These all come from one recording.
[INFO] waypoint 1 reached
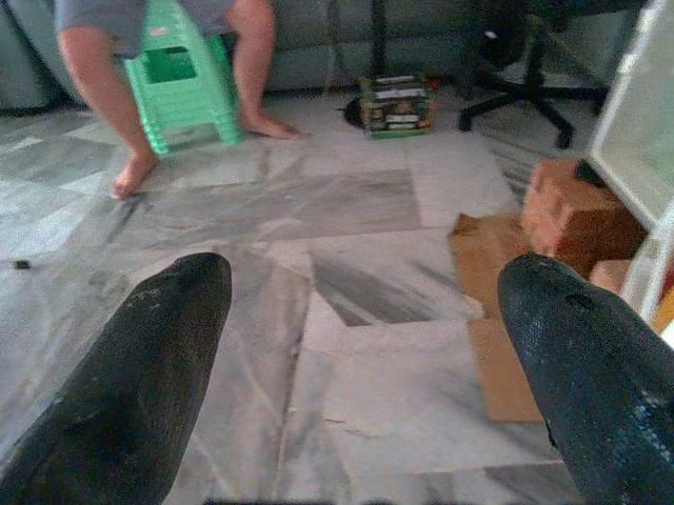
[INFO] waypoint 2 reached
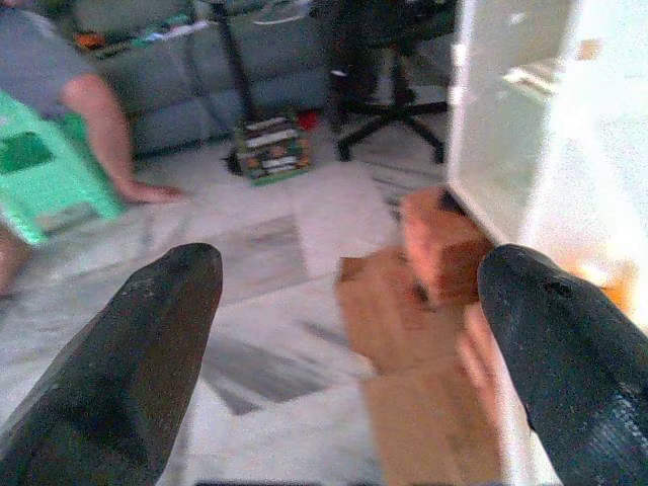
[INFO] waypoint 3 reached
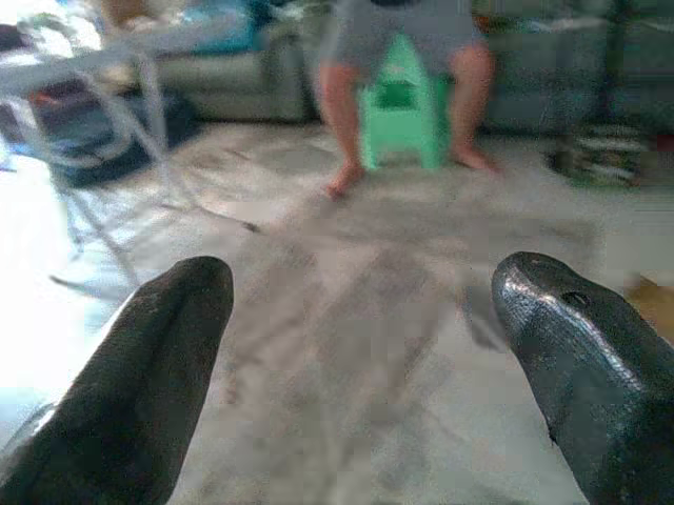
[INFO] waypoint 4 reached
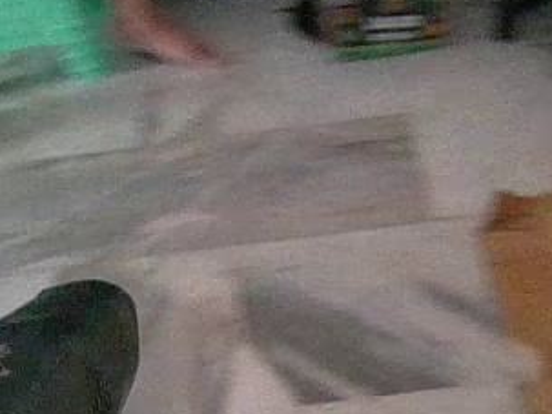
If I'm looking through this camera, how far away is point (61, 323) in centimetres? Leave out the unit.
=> 7.9
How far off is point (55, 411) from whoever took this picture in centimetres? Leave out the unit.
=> 7.6
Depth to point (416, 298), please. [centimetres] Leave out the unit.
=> 99.3
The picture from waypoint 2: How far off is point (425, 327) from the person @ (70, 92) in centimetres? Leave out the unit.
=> 115.5
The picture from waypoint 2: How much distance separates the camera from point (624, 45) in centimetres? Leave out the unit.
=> 28.4
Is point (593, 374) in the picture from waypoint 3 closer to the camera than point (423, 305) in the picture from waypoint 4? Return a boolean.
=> true
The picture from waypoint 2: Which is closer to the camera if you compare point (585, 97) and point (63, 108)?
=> point (585, 97)
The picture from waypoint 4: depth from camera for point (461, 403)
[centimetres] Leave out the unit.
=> 86.1
